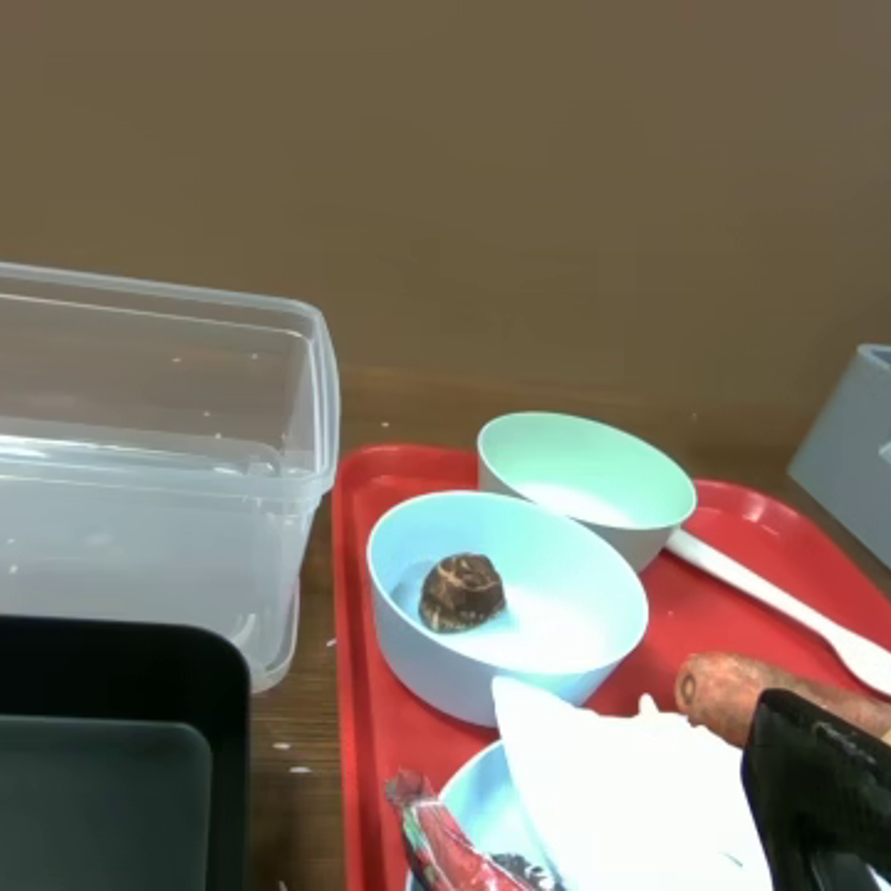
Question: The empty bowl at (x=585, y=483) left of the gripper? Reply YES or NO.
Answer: NO.

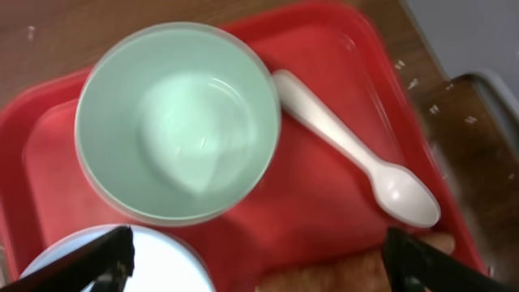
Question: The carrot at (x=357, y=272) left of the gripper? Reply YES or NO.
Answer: NO.

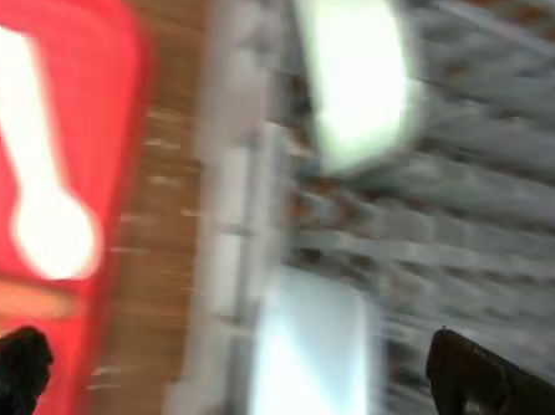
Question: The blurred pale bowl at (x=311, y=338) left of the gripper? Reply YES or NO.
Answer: NO.

